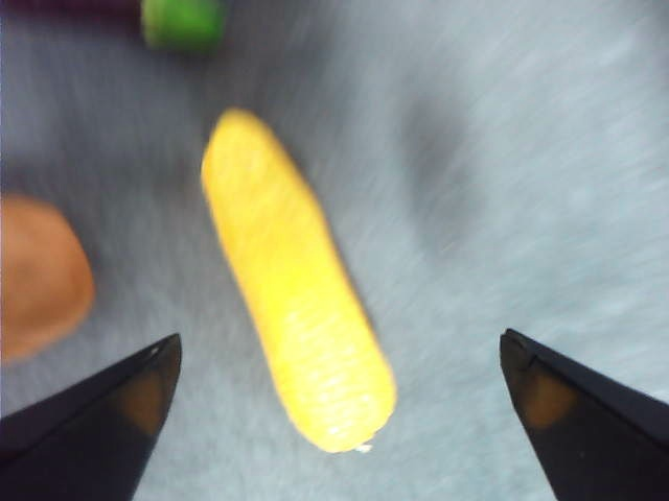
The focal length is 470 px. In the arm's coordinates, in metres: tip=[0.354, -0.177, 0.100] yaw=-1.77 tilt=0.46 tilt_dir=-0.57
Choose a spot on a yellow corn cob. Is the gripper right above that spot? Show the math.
Yellow corn cob: at (298, 282)
Going straight down, the gripper lands at: (323, 333)
Offset right in the picture ~ -0.009 m
Offset up in the picture ~ 0.019 m
Picture right, in the arm's axes = (cos(yaw), sin(yaw)) = (cos(-1.77), sin(-1.77)) = (-0.198, -0.980)
Picture up, in the arm's axes = (-sin(yaw), cos(yaw)) = (0.980, -0.198)
Move = offset right * picture right + offset up * picture up = -0.009 * (-0.198, -0.980) + 0.019 * (0.980, -0.198) = (0.020, 0.005) m
Target = tip + move = (0.354, -0.177) + (0.020, 0.005) = (0.374, -0.172) m
Length of the move = sqrt(0.020**2 + 0.005**2) = 0.021 m
Lined up (within 0.02 m)? 0.021 >= 0.02, so no
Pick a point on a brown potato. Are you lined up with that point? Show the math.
Brown potato: at (37, 273)
Going straight down, the gripper lands at: (323, 333)
Offset right in the picture ~ -0.090 m
Offset up in the picture ~ 0.022 m
Picture right, in the arm's axes = (cos(yaw), sin(yaw)) = (cos(-1.77), sin(-1.77)) = (-0.198, -0.980)
Picture up, in the arm's axes = (-sin(yaw), cos(yaw)) = (0.980, -0.198)
Move = offset right * picture right + offset up * picture up = -0.090 * (-0.198, -0.980) + 0.022 * (0.980, -0.198) = (0.039, 0.084) m
Target = tip + move = (0.354, -0.177) + (0.039, 0.084) = (0.393, -0.093) m
Length of the move = sqrt(0.039**2 + 0.084**2) = 0.093 m
Lined up (within 0.02 m)? 0.093 >= 0.02, so no
